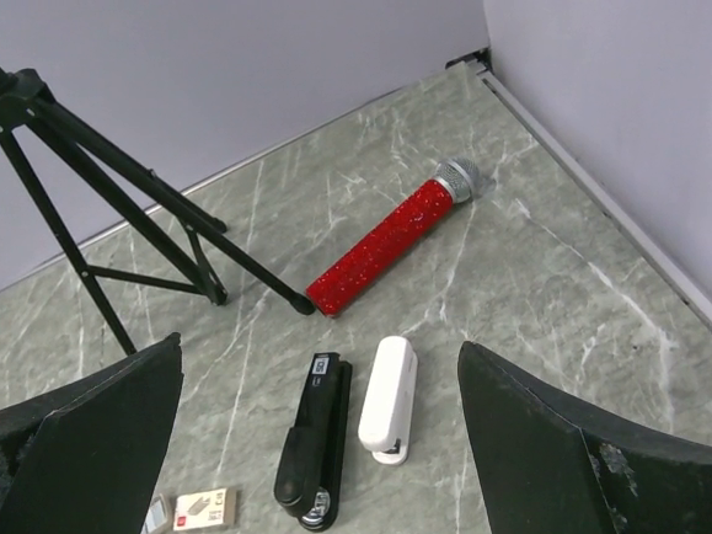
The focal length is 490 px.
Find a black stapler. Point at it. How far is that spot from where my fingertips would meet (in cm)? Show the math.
Where the fingertips would meet: at (317, 353), depth ≈ 14.9 cm
Black stapler: at (310, 462), depth ≈ 38.7 cm
Forward = object depth - fingertip depth = 38.7 - 14.9 = 23.8 cm
Right of the fingertips ≈ -1.4 cm
Down from the fingertips ≈ 11.6 cm
Total distance = sqrt(forward^2 + right^2 + down^2) = sqrt(23.8^2 + (-1.4)^2 + 11.6^2) = 26.5 cm
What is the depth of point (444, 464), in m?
0.394
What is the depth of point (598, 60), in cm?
43.8
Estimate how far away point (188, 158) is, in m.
0.744
